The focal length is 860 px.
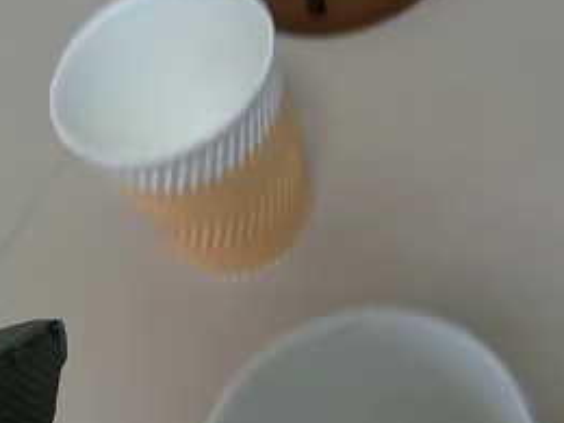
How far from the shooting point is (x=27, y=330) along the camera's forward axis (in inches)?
3.70

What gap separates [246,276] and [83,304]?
0.219 ft

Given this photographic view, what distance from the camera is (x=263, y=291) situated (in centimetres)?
31.3

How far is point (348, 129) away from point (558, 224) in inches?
3.62

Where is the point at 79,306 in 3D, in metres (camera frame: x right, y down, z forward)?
(-0.080, 0.038, 0.332)

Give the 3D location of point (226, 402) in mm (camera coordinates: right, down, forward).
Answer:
(-13, 44, 192)

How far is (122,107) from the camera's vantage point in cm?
28.6

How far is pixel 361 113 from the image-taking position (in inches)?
13.58

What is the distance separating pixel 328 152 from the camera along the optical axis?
339mm

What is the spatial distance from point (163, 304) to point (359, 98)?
11.3 centimetres

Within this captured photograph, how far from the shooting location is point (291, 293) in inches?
12.16

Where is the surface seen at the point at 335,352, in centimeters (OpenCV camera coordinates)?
(1.3, 3.4, 20.2)

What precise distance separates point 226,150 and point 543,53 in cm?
14.8

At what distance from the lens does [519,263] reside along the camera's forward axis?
11.34 inches

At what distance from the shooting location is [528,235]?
0.960ft

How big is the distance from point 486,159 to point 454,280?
51 mm

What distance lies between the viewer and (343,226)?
319mm
